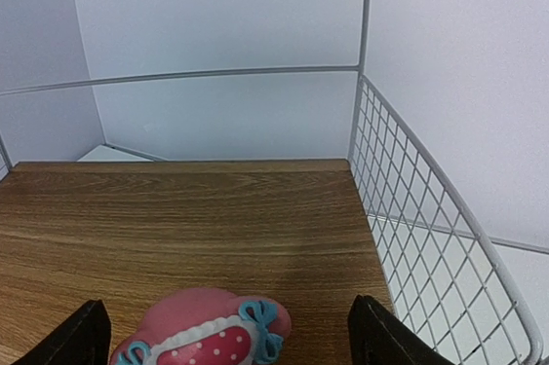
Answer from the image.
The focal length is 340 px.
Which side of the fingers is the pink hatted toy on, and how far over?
Left by 7 millimetres.
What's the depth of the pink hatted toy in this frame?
~77 millimetres.
